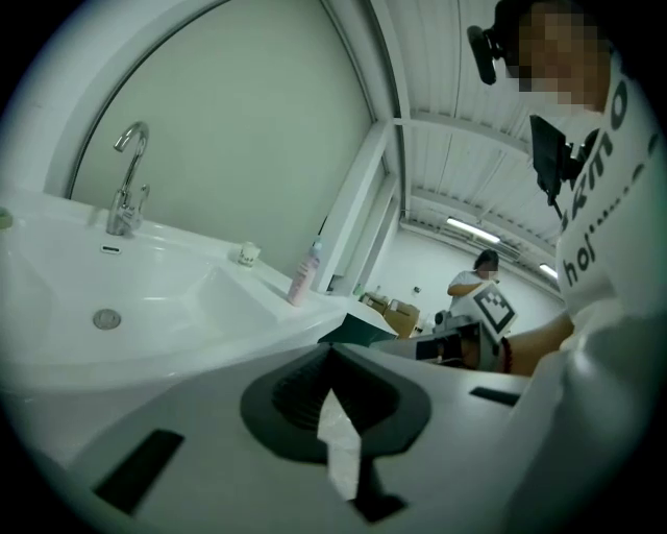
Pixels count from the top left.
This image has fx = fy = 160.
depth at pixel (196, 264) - 38 cm.
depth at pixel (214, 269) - 41 cm.
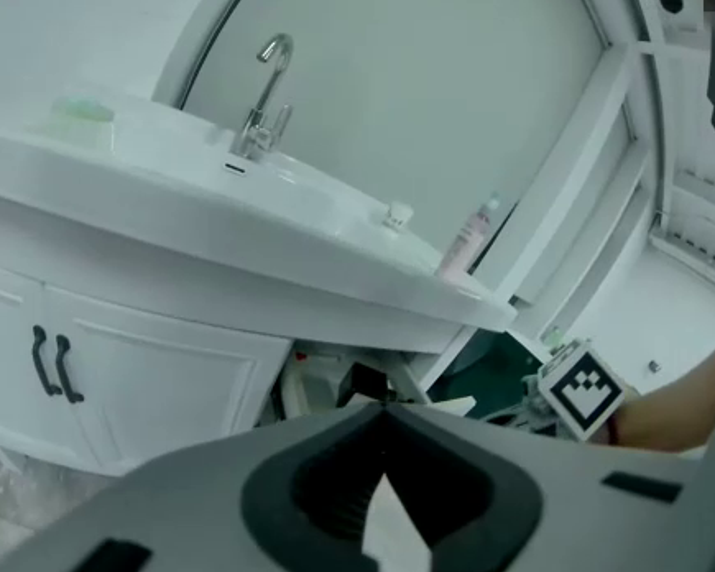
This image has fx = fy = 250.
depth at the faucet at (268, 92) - 44 cm.
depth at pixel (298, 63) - 60 cm.
